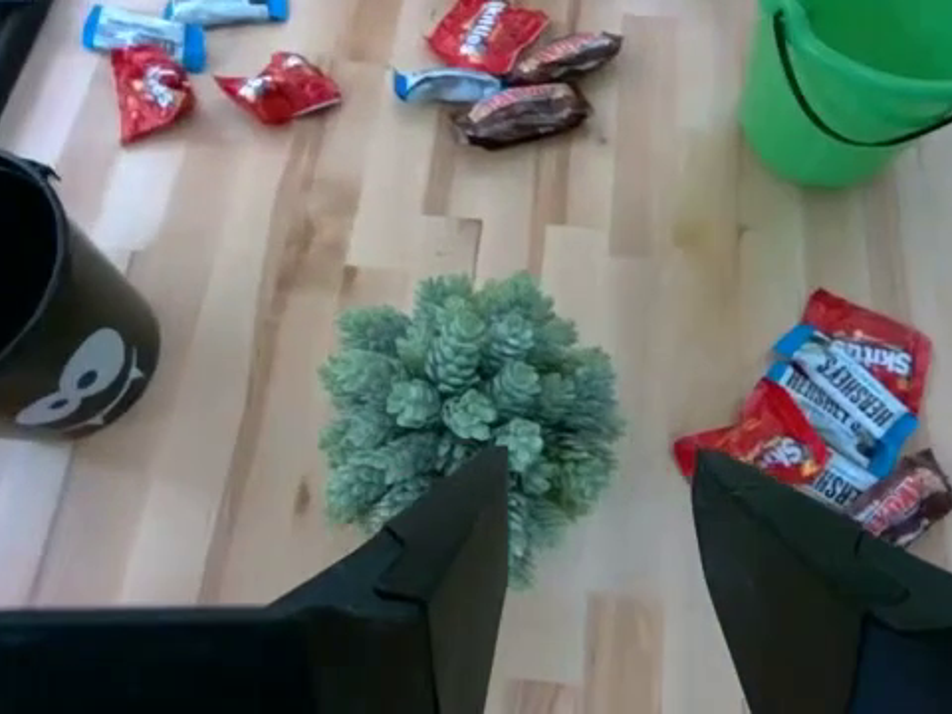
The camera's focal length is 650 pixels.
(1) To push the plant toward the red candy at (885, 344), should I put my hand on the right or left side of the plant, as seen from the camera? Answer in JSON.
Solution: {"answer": "left"}
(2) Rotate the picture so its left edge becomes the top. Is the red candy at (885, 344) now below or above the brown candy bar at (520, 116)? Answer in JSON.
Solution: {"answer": "below"}
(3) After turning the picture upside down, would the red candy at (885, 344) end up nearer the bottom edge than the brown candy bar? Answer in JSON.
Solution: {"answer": "no"}
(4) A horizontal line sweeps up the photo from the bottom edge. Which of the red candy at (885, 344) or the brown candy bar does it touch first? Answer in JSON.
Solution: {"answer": "the red candy"}
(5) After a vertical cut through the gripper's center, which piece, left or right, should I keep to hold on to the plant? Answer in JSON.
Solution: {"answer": "left"}
